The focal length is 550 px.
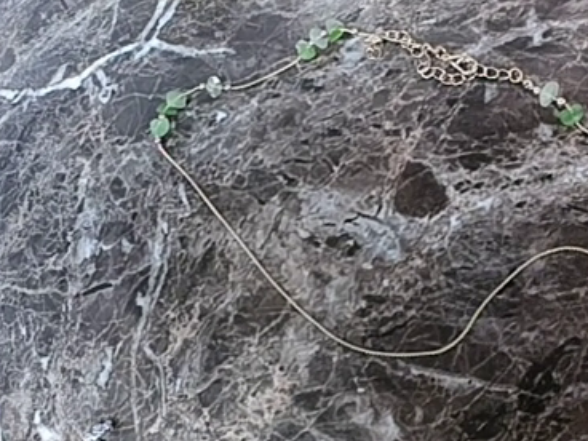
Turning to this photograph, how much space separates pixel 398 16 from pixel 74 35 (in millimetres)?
166

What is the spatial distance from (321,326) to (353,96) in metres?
0.07

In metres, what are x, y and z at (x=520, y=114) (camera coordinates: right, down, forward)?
(0.065, -0.031, 0.147)

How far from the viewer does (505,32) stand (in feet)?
0.51

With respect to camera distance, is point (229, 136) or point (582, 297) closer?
point (582, 297)

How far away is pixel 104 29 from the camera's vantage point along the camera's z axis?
0.784 ft

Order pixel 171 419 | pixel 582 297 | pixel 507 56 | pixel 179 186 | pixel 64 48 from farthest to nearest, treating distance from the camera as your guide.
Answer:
pixel 64 48 > pixel 179 186 > pixel 171 419 > pixel 507 56 > pixel 582 297

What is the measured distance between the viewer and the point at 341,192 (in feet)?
0.55

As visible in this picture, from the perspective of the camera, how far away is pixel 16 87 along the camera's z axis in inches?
10.42

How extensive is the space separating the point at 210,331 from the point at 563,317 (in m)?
0.11

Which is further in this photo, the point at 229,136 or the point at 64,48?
the point at 64,48

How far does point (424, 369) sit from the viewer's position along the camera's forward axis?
143 millimetres

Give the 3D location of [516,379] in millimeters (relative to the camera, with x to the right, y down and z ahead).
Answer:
(59, 41, 132)

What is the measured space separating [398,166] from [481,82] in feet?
0.12

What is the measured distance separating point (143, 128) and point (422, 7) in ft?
0.38

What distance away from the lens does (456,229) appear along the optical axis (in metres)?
0.15

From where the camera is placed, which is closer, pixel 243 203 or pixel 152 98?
pixel 243 203

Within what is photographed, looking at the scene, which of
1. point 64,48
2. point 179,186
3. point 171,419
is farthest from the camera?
point 64,48

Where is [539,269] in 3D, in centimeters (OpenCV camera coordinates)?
(6.5, 1.2, 13.6)

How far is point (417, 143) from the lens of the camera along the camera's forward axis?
0.16m

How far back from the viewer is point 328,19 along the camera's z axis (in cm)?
17.9

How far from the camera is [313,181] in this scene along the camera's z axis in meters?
0.17

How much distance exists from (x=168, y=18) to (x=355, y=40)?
3.54 inches
